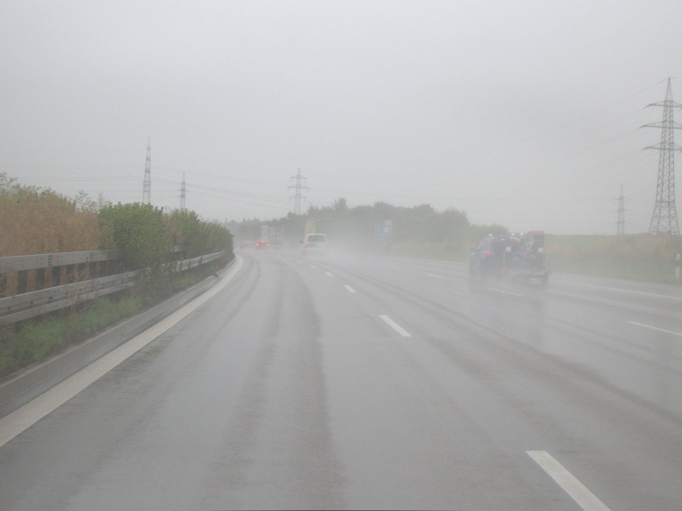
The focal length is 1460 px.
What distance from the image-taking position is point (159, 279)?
27821 millimetres

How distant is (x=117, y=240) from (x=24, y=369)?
13404 mm

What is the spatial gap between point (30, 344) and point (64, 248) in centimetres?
514

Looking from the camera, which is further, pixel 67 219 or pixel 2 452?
pixel 67 219

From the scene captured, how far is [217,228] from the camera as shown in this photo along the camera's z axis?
48120 mm

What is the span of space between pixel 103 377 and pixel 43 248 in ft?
19.6

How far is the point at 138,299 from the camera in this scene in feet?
83.9

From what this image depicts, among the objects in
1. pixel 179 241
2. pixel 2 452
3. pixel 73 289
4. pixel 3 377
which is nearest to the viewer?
pixel 2 452

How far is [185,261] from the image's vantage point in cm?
3446

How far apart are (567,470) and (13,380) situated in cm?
615

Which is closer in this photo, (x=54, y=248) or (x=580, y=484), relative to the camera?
(x=580, y=484)

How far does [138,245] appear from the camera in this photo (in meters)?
28.4

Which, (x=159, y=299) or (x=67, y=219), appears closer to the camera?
(x=67, y=219)

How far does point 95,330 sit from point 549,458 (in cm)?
1051

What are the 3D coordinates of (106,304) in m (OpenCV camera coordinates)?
(-3.66, 0.75, 22.79)

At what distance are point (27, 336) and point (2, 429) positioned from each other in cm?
502

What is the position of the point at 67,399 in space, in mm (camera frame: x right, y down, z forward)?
(-2513, 1315, 13381)

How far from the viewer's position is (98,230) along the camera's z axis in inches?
1096

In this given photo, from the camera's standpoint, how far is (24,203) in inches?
946

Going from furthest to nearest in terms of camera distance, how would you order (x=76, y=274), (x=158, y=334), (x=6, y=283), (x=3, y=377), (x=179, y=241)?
1. (x=179, y=241)
2. (x=76, y=274)
3. (x=158, y=334)
4. (x=6, y=283)
5. (x=3, y=377)

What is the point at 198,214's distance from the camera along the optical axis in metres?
48.1

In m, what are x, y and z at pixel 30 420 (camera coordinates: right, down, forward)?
(-2.52, 1.34, 11.87)

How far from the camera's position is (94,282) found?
745 inches
